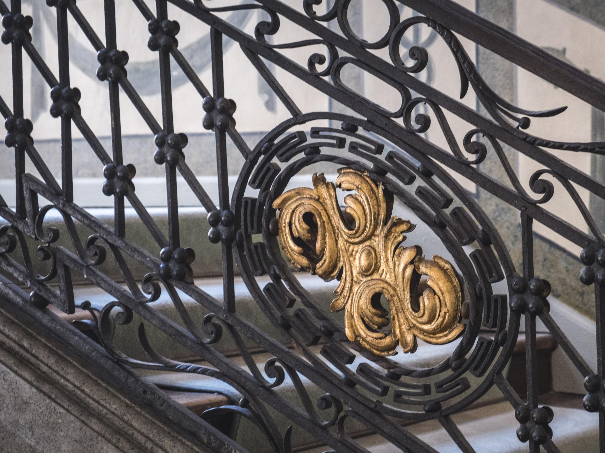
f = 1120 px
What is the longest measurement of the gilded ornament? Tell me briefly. About 1.1 feet, I think.
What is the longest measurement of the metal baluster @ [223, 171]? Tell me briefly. About 1.5 feet, I think.
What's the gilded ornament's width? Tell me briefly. 0.6 feet wide.
